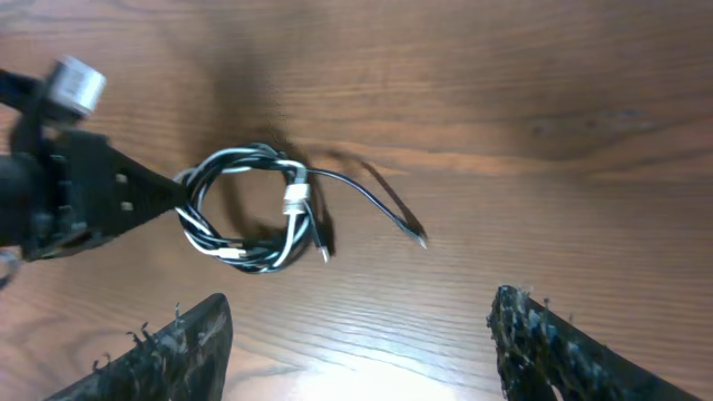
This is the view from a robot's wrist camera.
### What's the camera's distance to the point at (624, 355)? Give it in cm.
Roughly 25.1 centimeters from the viewpoint.

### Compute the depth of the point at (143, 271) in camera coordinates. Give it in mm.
The depth is 399 millimeters.

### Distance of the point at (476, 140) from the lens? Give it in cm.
30.8 centimeters.

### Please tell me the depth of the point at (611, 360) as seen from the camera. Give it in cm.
Depth: 6.1 centimeters.

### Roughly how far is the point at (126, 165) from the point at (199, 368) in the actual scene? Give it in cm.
Looks like 22.3 centimeters.

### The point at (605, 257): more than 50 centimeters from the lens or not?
nope

